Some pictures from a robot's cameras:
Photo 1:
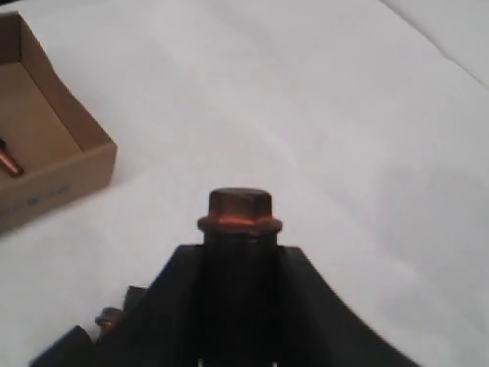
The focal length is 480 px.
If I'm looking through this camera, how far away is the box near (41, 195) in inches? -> 12.3in
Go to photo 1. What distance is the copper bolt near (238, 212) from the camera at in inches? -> 4.2in
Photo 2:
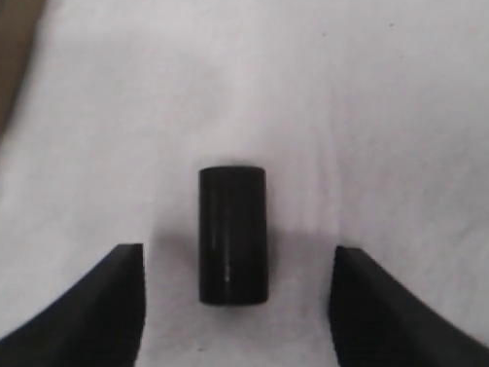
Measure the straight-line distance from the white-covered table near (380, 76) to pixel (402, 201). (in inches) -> 1.3in
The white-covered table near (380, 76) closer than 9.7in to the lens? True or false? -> true
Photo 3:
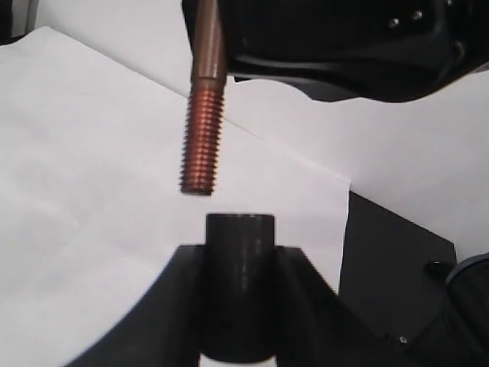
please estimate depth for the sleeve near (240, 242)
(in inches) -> 4.3in
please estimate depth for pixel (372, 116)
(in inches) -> 27.3in
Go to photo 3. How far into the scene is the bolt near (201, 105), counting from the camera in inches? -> 4.5in
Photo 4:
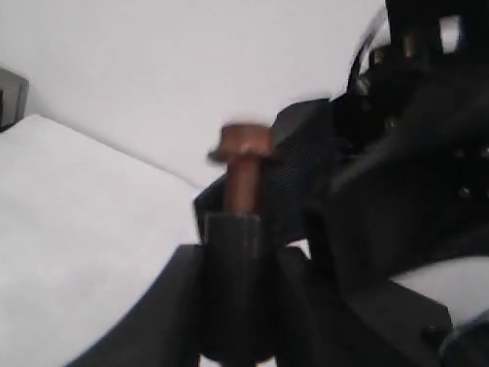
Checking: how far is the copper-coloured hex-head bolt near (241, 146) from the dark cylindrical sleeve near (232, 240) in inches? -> 0.9in
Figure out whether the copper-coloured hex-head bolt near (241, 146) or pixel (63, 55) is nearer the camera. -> the copper-coloured hex-head bolt near (241, 146)
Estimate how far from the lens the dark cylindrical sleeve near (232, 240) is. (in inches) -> 4.3in
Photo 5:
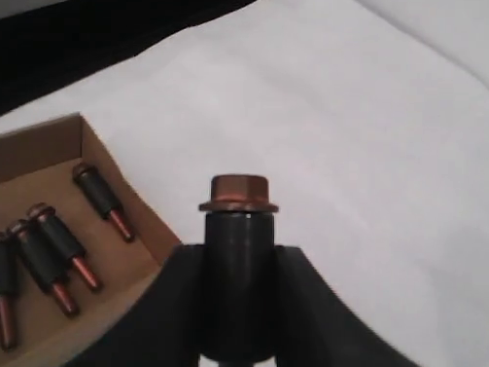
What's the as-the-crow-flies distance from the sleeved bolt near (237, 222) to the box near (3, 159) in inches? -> 10.8in
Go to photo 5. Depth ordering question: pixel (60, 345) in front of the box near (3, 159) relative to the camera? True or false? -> true
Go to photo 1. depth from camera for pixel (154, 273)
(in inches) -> 13.3in
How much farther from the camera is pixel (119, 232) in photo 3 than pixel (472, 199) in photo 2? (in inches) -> 15.2in
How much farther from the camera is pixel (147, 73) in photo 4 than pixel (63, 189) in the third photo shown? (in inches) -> 8.4in
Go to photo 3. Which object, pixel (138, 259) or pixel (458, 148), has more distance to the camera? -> pixel (458, 148)
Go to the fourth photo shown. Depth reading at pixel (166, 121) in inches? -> 30.0in
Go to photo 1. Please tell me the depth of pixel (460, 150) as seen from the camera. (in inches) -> 21.0in
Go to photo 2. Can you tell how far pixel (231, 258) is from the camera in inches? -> 4.6in
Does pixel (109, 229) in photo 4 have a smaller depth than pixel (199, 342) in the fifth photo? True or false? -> false
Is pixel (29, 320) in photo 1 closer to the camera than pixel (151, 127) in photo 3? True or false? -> true
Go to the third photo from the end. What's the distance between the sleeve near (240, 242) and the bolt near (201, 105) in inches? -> 1.3in
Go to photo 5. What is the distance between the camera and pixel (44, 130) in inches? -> 13.1in
